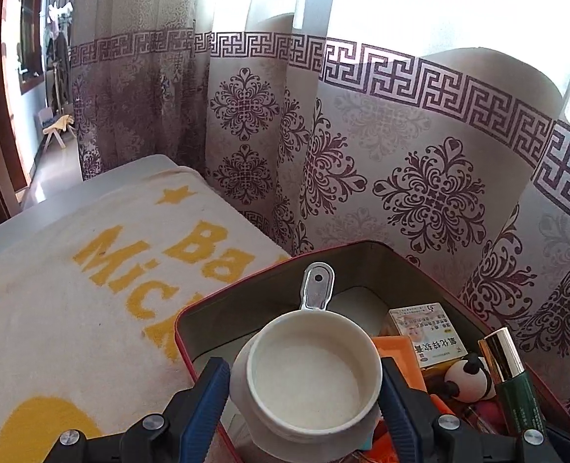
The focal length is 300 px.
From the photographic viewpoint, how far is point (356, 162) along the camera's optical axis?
0.974 ft

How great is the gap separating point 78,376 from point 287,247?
0.39m

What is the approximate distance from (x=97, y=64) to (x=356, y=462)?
2.186 feet

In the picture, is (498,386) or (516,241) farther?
(516,241)

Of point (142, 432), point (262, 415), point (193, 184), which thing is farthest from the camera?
point (193, 184)

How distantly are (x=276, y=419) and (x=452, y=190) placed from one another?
293mm

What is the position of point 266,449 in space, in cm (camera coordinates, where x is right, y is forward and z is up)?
(-0.8, 9.3, -8.2)

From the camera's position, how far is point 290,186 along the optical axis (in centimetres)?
47.2

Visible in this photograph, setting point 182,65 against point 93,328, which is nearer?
point 93,328

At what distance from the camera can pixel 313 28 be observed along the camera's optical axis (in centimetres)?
32.3

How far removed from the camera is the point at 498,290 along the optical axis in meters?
0.18

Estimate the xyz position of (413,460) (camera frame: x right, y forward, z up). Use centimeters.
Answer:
(3.4, 5.7, -5.9)

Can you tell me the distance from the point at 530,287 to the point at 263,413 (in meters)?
0.19

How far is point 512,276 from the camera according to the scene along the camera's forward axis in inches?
6.45

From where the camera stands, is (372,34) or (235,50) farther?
(235,50)

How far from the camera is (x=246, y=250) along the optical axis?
0.31 meters

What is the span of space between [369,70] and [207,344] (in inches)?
10.51

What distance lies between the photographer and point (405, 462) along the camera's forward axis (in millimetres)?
62

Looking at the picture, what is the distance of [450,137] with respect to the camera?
26.3 cm

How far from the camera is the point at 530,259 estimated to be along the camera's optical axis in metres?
0.15

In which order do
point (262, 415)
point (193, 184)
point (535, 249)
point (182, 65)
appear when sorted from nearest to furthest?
1. point (262, 415)
2. point (535, 249)
3. point (193, 184)
4. point (182, 65)

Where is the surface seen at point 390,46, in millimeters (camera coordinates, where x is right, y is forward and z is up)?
(88, 222, 169)

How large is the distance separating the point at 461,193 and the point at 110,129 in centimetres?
59.5
